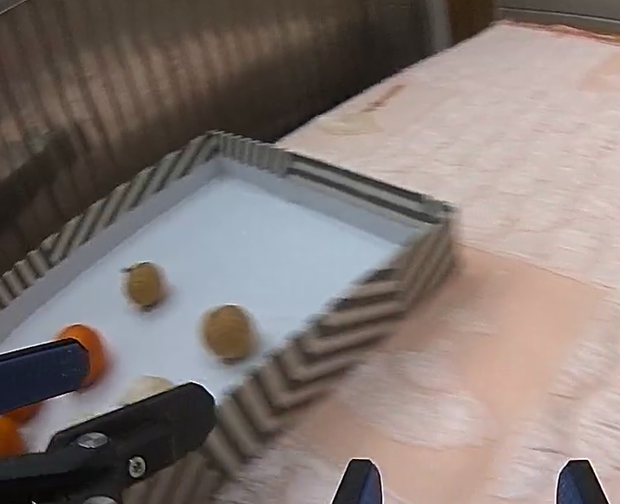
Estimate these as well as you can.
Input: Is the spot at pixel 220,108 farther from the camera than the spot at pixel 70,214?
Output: yes
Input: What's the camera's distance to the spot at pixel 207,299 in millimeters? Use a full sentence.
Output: Along the camera's viewing axis, the spot at pixel 207,299 is 287 mm out.
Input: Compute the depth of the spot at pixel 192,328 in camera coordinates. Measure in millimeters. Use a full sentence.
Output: Relative to the camera, the spot at pixel 192,328 sits at a depth of 271 mm.
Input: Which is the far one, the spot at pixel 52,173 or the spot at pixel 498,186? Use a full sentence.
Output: Seen from the camera, of the spot at pixel 52,173 and the spot at pixel 498,186 the further one is the spot at pixel 52,173.
